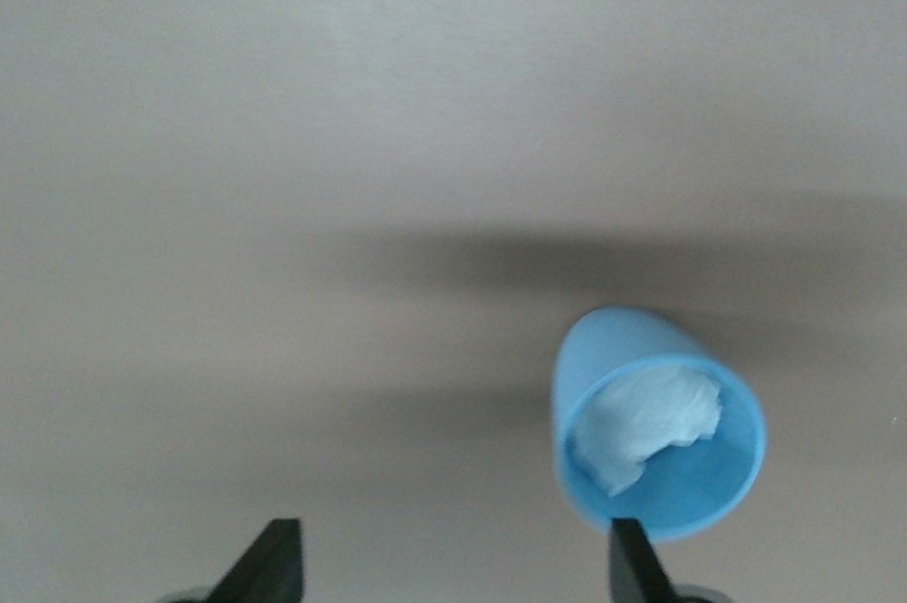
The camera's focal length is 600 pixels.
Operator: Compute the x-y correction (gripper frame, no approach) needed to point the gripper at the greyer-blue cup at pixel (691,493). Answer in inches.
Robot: 3.7 in right, 0.9 in down
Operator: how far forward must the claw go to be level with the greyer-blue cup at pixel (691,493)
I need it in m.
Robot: 0.090 m
